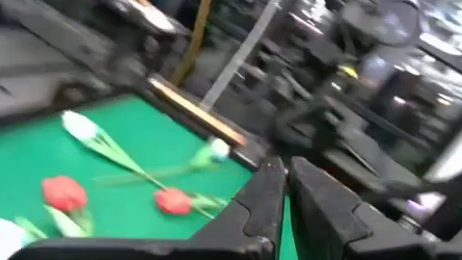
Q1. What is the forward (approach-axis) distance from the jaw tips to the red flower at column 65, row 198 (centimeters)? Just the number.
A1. 23.8

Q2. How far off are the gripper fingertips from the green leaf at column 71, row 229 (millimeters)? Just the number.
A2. 339

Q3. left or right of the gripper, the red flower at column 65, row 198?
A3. left

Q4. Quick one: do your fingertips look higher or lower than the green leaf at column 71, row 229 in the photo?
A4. higher

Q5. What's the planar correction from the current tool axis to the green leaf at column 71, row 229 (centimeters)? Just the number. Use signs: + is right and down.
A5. (-20.2, 18.6)

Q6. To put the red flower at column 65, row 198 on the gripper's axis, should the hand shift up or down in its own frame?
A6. down

